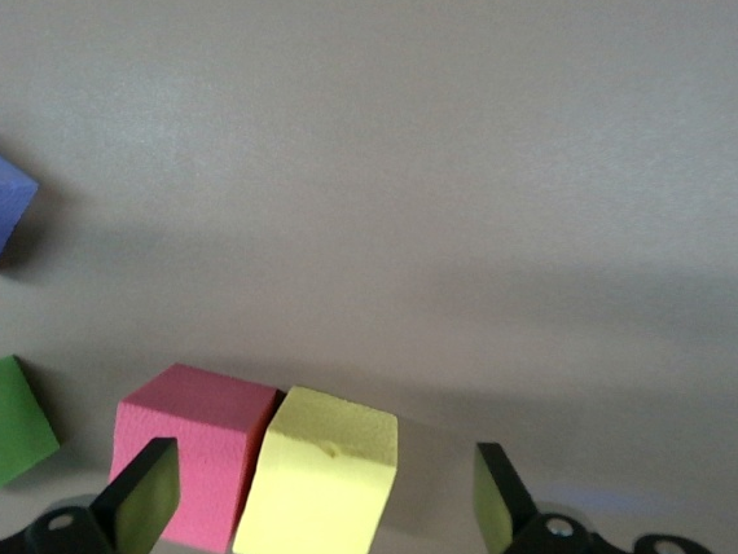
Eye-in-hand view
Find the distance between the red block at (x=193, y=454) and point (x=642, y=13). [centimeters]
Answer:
29.0
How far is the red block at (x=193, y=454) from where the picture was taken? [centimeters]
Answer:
21.8
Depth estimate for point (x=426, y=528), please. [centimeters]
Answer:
27.9
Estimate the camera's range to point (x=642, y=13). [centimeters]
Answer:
23.7
